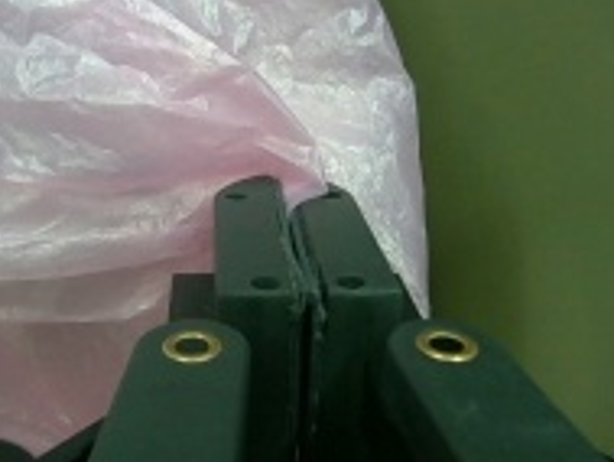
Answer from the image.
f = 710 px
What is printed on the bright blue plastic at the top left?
The plastic is pale pink, not blue, with no visible print.

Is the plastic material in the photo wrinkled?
Yes, it is wrinkled.

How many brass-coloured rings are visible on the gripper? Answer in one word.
Two

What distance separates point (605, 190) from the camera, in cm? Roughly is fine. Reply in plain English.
The camera depth at point (605, 190) is 21 centimeters.

